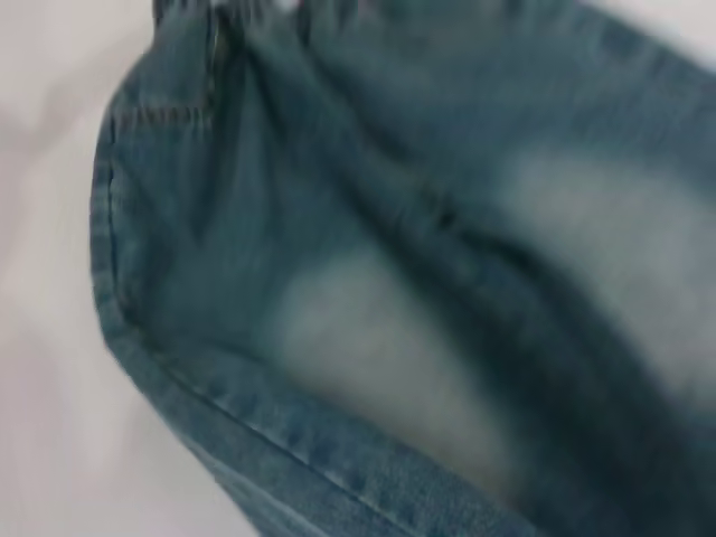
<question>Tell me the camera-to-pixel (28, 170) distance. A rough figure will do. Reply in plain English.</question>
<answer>Measured from the camera, pixel (28, 170) is 45 centimetres away.</answer>
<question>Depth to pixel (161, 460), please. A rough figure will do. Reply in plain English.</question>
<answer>The estimated depth of pixel (161, 460) from the camera is 31 centimetres.</answer>
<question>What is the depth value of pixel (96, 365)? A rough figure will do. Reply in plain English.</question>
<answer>From the viewpoint of this photo, pixel (96, 365) is 35 centimetres away.</answer>
